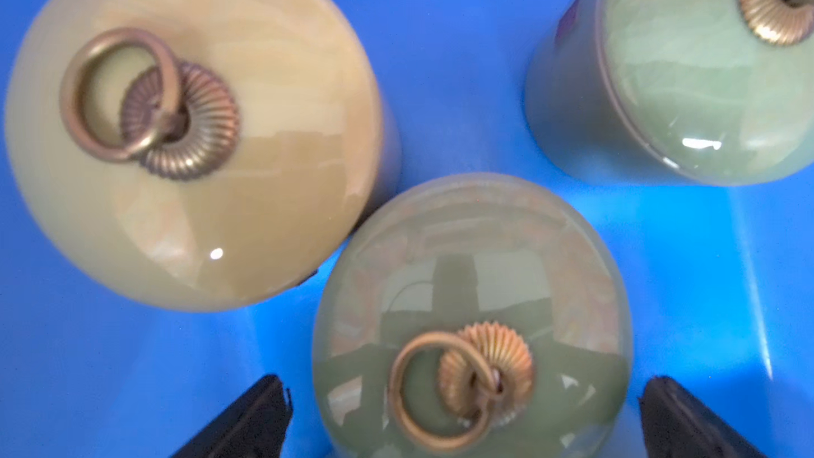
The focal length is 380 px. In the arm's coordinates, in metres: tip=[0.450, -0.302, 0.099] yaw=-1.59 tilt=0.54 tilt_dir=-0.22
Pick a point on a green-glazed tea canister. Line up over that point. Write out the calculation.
Green-glazed tea canister: at (470, 348)
Where the gripper would land: (463, 397)
Offset right in the image ≈ 0.000 m
Offset up in the image ≈ 0.017 m
Image right, in the arm's axes = (cos(yaw), sin(yaw)) = (cos(-1.59), sin(-1.59)) = (-0.019, -1.000)
Image up, in the arm's axes = (-sin(yaw), cos(yaw)) = (1.000, -0.019)
Move = offset right × image right + offset up × image up = 0.000 × (-0.019, -1.000) + 0.017 × (1.000, -0.019) = (0.017, 0.000) m
Goal = tip + move = (0.450, -0.302) + (0.017, 0.000) = (0.467, -0.302) m
Distance to move = √(0.017² + 0.000²) = 0.017 m
Lined up already (within 0.02 m)? 0.017 < 0.02, so yes
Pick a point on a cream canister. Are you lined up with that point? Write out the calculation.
Cream canister: at (190, 121)
Where the gripper would land: (463, 397)
Offset right in the image ≈ -0.057 m
Offset up in the image ≈ 0.062 m
Image right, in the arm's axes = (cos(yaw), sin(yaw)) = (cos(-1.59), sin(-1.59)) = (-0.019, -1.000)
Image up, in the arm's axes = (-sin(yaw), cos(yaw)) = (1.000, -0.019)
Move = offset right × image right + offset up × image up = -0.057 × (-0.019, -1.000) + 0.062 × (1.000, -0.019) = (0.063, 0.056) m
Goal = tip + move = (0.450, -0.302) + (0.063, 0.056) = (0.513, -0.246) m
Distance to move = √(0.063² + 0.056²) = 0.084 m
Lined up (within 0.02 m)? 0.084 ≥ 0.02, so no
